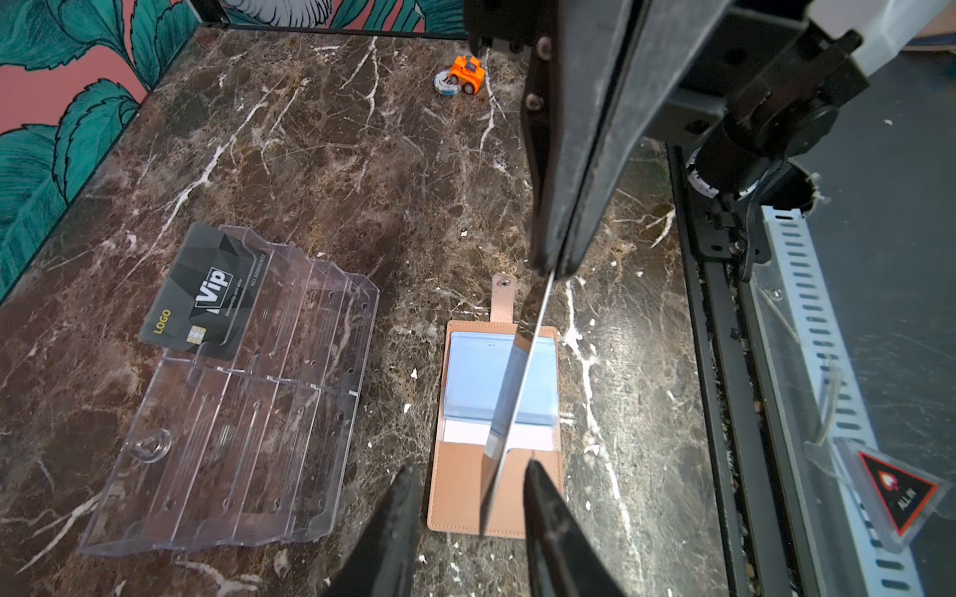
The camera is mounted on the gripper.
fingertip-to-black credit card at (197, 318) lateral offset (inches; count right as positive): -8
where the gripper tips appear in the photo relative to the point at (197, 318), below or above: below
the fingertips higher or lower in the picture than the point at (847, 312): lower
